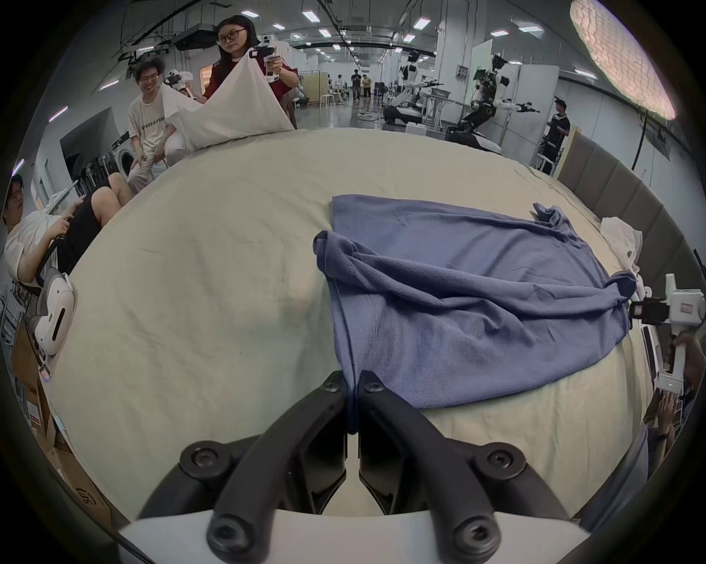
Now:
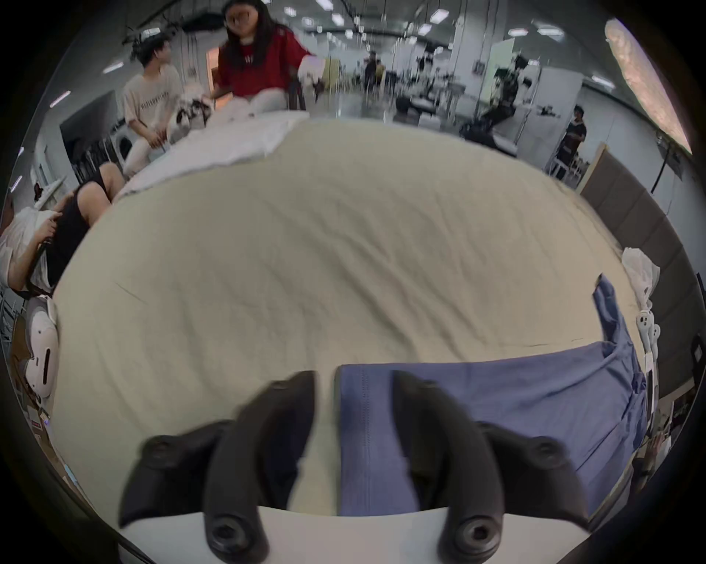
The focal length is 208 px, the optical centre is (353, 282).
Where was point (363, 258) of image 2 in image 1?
[327, 212]
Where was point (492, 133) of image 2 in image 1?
[475, 135]
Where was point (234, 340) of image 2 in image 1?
[234, 261]
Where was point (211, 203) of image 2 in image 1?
[219, 192]
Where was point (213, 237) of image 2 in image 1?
[222, 210]
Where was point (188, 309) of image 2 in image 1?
[202, 250]
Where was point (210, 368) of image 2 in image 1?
[214, 279]
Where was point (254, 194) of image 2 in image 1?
[252, 183]
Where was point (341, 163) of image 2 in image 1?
[319, 160]
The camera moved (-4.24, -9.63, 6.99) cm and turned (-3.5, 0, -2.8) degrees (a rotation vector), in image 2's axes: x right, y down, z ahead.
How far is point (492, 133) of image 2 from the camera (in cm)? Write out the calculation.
Match in image 1: (475, 135)
Lens distortion: too large to triangulate
Estimated depth ~ 162.8 cm
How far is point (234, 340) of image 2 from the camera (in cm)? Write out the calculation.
Match in image 1: (234, 261)
Lens distortion: too large to triangulate
Estimated depth ~ 15.5 cm
